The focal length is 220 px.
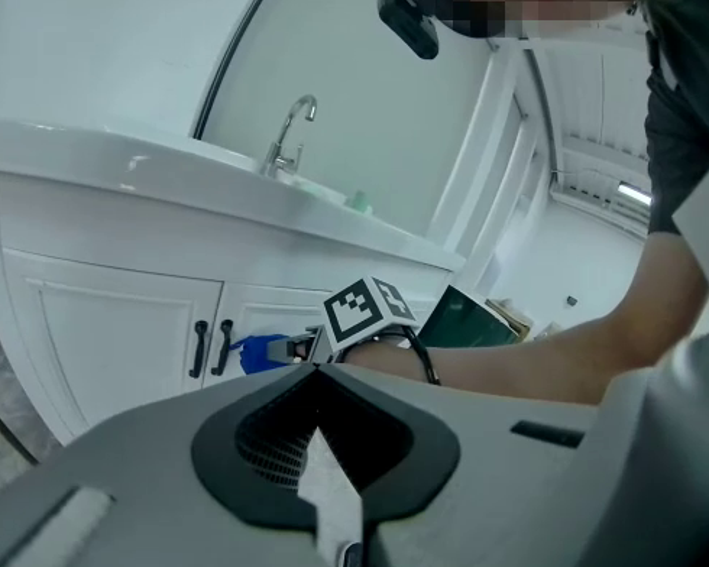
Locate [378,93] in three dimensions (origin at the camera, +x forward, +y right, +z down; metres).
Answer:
(0.839, 0.149, -0.916)

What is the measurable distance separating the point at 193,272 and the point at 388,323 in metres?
0.235

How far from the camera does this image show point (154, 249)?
0.595 ft

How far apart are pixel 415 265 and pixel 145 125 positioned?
32.94 inches

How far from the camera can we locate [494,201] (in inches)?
84.80

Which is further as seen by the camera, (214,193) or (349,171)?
(349,171)

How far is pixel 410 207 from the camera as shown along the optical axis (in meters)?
1.375

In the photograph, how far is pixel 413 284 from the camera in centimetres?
56.1

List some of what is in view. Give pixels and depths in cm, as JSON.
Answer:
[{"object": "tap", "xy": [275, 156], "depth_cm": 56.5}]

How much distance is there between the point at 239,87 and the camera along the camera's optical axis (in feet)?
1.723

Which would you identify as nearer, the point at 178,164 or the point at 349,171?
the point at 178,164

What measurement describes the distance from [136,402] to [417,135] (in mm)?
1594

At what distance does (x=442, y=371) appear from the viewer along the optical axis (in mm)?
201

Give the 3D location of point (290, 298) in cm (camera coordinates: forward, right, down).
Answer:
(34.4, -10.4, 2.6)

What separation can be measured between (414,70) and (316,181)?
0.875 metres

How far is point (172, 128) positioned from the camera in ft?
1.286

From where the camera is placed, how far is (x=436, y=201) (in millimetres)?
1521

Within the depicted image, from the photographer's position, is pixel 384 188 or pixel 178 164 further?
pixel 384 188
